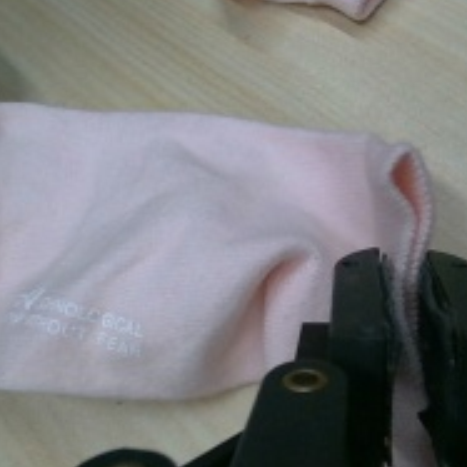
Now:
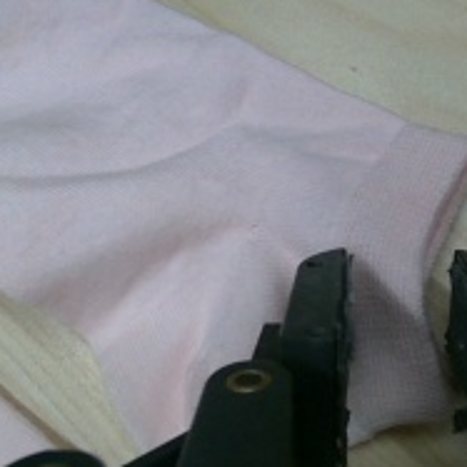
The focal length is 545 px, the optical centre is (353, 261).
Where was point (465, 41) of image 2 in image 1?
out of view
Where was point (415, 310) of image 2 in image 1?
moved
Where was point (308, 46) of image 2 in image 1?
out of view
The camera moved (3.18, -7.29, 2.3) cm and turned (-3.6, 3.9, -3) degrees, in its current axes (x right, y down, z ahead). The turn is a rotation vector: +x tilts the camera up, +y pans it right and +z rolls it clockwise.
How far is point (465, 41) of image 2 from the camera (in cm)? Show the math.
In image 1: out of view, so can't triangulate
Estimated depth: about 13.1 cm
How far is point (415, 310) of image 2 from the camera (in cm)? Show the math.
In image 1: it moved, so can't triangulate
Estimated depth: about 9.4 cm
